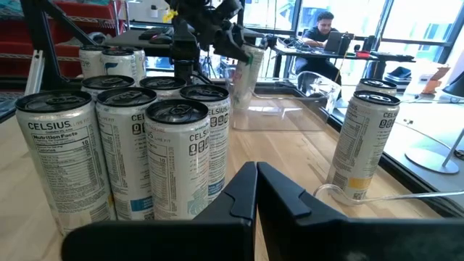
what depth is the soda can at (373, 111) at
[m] 0.277 m.
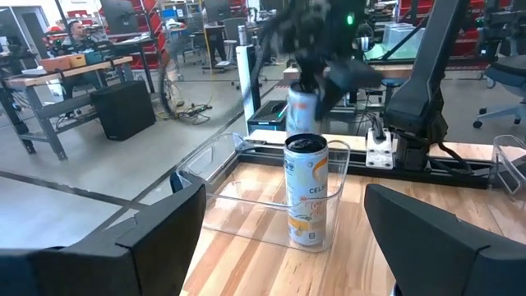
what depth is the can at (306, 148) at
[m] 0.332 m.
